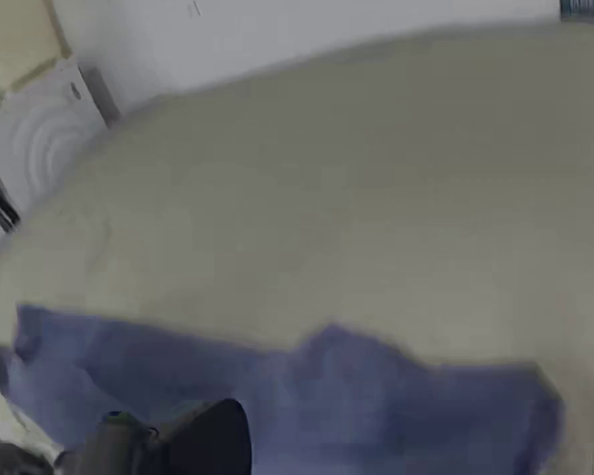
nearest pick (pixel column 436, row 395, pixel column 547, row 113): pixel column 436, row 395
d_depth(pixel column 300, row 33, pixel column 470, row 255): 0.836 meters
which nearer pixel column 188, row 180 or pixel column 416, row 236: pixel column 416, row 236
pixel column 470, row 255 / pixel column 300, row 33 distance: 1.092 meters
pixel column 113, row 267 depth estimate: 0.553 meters
